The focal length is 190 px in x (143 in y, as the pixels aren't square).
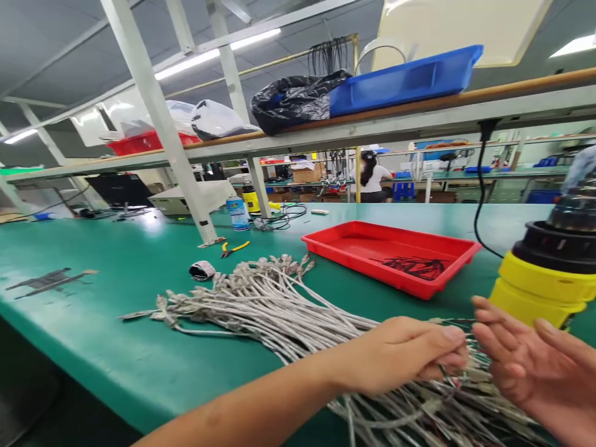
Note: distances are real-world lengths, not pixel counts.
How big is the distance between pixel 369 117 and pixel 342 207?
0.979 meters

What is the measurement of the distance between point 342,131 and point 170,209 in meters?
1.539

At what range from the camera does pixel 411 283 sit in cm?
32.6

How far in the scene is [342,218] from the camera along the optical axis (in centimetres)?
123.3

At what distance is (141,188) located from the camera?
1.595 meters

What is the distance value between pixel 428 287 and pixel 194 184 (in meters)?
0.737

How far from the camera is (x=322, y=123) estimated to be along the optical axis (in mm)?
388

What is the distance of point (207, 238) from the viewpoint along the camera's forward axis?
754 millimetres

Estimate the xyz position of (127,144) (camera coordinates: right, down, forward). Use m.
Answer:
(-0.628, -0.390, 0.759)

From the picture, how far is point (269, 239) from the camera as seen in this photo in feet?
2.872

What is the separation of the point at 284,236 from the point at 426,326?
0.749 m

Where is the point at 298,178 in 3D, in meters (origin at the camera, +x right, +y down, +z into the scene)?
(0.023, -1.050, 3.397)

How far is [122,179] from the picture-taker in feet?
5.214

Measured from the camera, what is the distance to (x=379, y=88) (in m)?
0.322

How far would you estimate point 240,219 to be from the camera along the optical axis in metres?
0.880

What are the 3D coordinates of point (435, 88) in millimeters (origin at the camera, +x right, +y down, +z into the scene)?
(219, -286, 289)

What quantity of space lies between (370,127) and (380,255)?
408mm

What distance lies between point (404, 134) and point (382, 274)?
538 mm
